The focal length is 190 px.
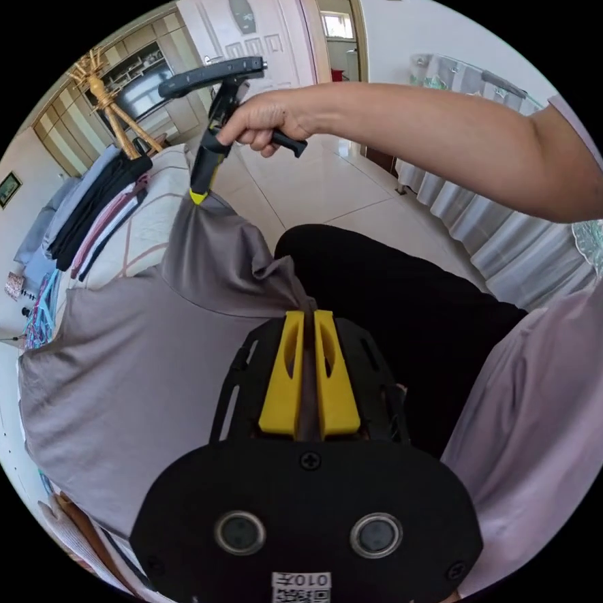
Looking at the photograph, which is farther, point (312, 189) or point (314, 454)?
point (312, 189)

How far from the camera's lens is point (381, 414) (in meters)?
0.061

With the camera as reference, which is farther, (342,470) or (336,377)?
(336,377)

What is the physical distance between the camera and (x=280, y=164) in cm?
154.6

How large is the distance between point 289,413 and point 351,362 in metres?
0.037

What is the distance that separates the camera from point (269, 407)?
66 mm

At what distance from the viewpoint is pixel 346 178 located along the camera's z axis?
132.7 cm

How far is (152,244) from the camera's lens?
0.383 metres

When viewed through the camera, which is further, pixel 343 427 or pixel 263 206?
pixel 263 206

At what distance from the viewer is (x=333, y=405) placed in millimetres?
66

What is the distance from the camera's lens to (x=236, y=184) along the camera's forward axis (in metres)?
1.538

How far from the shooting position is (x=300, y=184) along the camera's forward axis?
1.375m

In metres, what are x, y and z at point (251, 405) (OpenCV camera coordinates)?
(-0.020, 0.040, 0.066)

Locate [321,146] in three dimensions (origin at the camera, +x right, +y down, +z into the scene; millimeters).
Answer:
(195, -1582, 1585)

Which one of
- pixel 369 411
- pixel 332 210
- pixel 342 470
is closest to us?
pixel 342 470

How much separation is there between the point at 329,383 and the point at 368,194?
150.1 cm

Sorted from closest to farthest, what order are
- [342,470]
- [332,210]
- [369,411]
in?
[342,470], [369,411], [332,210]

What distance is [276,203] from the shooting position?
4.352 feet

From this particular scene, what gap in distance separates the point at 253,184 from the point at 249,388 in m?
1.815

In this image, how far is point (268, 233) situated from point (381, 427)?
4.238 feet

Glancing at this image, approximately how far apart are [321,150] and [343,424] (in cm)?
215.6

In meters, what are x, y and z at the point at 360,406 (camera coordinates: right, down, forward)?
(0.023, 0.041, 0.065)
